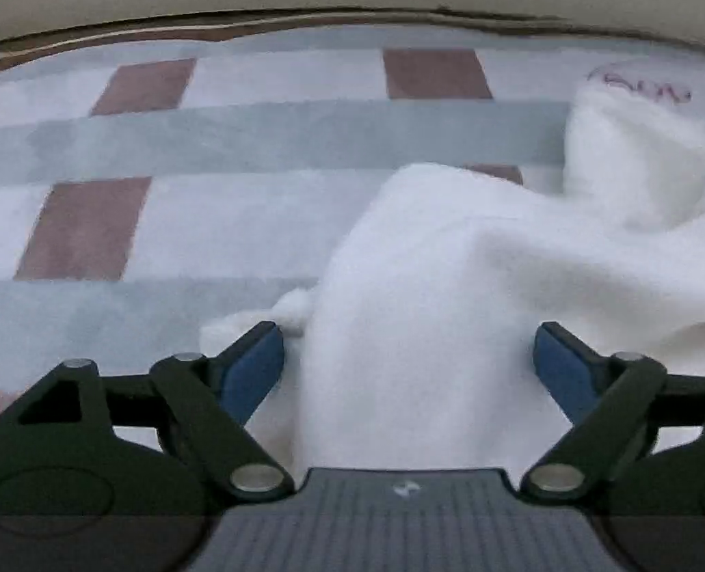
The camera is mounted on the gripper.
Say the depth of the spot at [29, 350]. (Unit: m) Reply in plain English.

The spot at [29, 350] lies at roughly 0.218 m from the camera.

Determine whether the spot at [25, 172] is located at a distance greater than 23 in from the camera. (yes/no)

no

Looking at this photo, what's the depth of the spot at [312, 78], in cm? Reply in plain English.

Measured from the camera, the spot at [312, 78] is 34.7 cm away.

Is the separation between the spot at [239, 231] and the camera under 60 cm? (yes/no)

yes

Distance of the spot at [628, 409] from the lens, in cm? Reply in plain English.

Along the camera's viewing axis, the spot at [628, 409] is 7.9 cm out.

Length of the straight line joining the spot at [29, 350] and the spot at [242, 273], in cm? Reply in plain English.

The Euclidean distance from the spot at [29, 350] to the spot at [242, 273] measures 11.9 cm.

